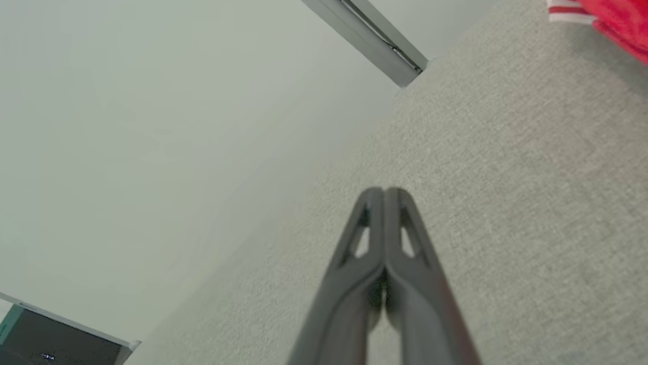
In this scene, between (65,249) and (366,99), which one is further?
(65,249)

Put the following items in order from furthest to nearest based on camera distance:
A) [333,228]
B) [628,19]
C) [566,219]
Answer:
[333,228], [566,219], [628,19]

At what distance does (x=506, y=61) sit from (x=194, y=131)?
24.14 inches

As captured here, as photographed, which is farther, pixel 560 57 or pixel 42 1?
pixel 42 1

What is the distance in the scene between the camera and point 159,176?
2.772 ft

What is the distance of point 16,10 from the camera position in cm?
67.8

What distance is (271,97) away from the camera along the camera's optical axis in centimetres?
73.3

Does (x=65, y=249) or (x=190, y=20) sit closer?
(x=190, y=20)

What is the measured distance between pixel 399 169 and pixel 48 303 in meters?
1.071

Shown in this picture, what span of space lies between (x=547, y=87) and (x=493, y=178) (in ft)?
0.197

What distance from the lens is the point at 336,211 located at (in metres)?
0.347

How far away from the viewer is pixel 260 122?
29.96 inches

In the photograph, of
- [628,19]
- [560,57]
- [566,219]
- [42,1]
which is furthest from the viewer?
[42,1]

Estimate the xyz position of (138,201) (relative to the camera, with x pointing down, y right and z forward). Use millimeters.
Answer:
(35, -347, 886)

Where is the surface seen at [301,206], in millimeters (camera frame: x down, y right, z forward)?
(23, -20, 427)

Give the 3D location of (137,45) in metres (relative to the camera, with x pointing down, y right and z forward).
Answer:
(-0.207, -0.279, 0.699)

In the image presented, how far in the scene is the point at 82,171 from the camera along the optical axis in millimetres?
852

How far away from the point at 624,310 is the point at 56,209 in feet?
3.238

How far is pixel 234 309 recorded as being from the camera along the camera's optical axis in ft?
1.330

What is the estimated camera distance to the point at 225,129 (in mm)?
775

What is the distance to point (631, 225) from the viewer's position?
14.2cm

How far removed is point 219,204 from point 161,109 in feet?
0.694

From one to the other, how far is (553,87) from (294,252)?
0.236 metres
